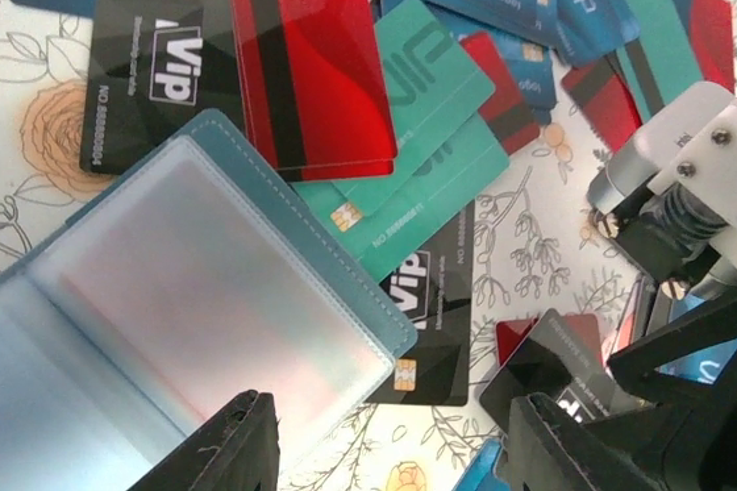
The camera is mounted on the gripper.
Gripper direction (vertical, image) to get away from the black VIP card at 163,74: down.
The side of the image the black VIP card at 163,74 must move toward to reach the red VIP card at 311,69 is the right.
